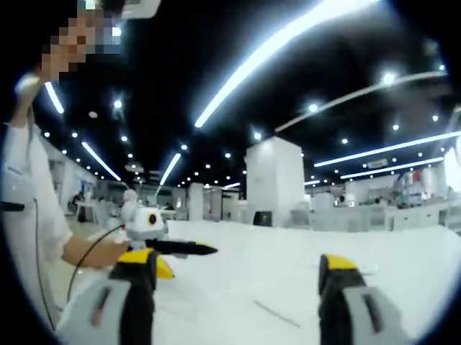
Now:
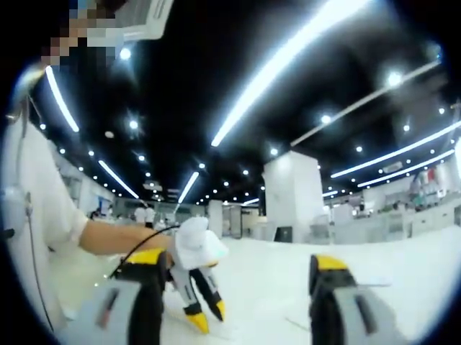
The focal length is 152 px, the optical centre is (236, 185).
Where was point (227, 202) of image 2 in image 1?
[209, 185]
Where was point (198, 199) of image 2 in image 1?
[179, 181]
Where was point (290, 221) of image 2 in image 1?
[270, 206]
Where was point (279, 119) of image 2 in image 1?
[266, 104]
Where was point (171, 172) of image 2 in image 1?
[153, 154]
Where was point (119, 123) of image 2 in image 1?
[103, 104]
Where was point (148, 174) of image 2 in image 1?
[130, 155]
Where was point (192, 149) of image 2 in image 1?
[175, 130]
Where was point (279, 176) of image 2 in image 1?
[261, 161]
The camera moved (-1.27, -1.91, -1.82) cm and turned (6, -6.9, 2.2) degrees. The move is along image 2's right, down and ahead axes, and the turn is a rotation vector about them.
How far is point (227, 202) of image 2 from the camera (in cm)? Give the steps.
Match in image 1: (209, 185)
Lens distortion: small
Corrected for the turn = (209, 185) rotated by (-6, 6.9, -2.2) degrees = (228, 202)
Shift in x = 228 - 227 = 1 px, too small to triangulate
Depth by eye ≈ 547.9 cm
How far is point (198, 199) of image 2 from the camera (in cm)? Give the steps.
Match in image 1: (179, 181)
Lens distortion: small
Corrected for the turn = (179, 181) rotated by (-6, 6.9, -2.2) degrees = (199, 199)
Shift in x = 199 - 198 = 1 px, too small to triangulate
Depth by eye ≈ 539.3 cm
